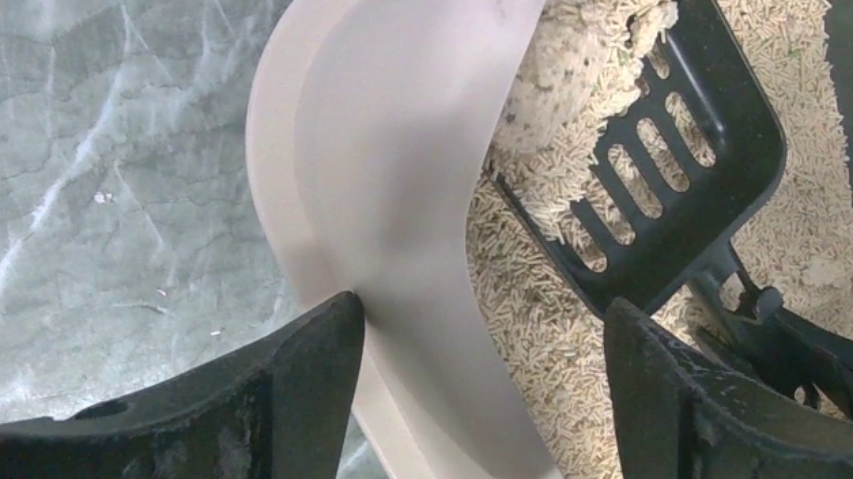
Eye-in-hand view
Question: Moving the black slotted scoop at (679, 253) which way, right or left, would make it less off-centre in the picture?
A) left
B) right
Answer: A)

Question: Suppose the black slotted scoop at (679, 253) was the goal and the gripper had been traveling to the left as the camera sees it. Has it stopped short or overshot?
A) stopped short
B) overshot
Answer: B)

